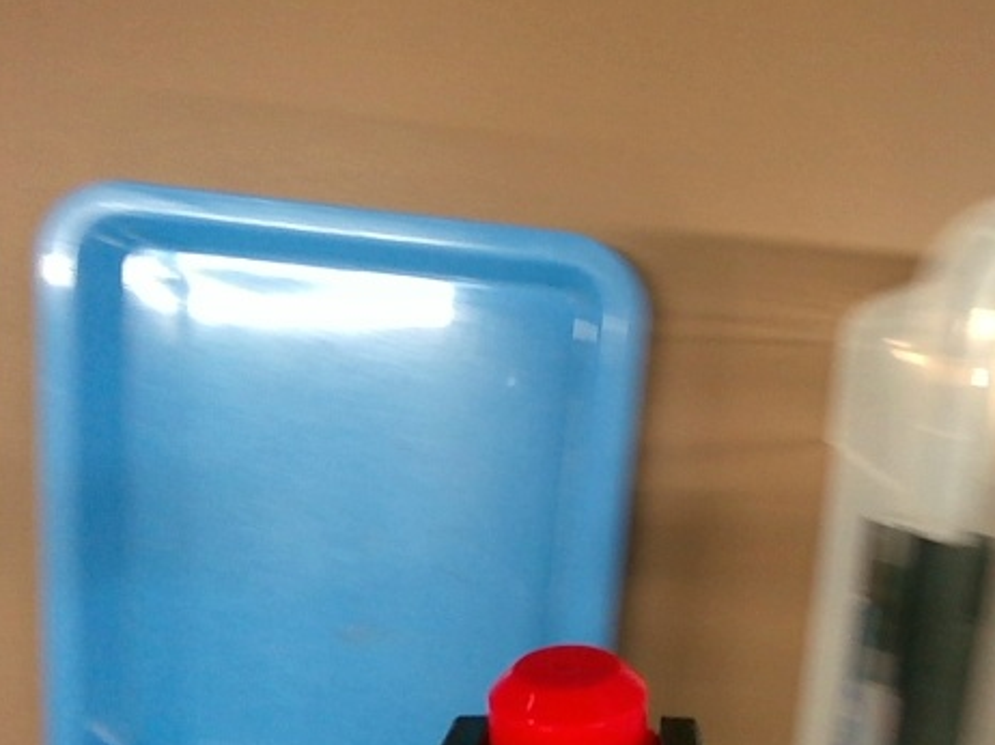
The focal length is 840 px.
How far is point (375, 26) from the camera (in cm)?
37.0
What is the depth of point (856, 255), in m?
0.40
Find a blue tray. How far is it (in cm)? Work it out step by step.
Position in the image: (339, 436)
Opposite edges: (44, 528), (626, 516)
Apparent size = sqrt((626 - 44)^2 + (528 - 516)^2) = 582 px
Physical size: about 26.9 cm
Distance = focal length * physical size / apparent size = 840 * 26.9 / 582 = 38.8 cm
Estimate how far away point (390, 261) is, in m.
0.38
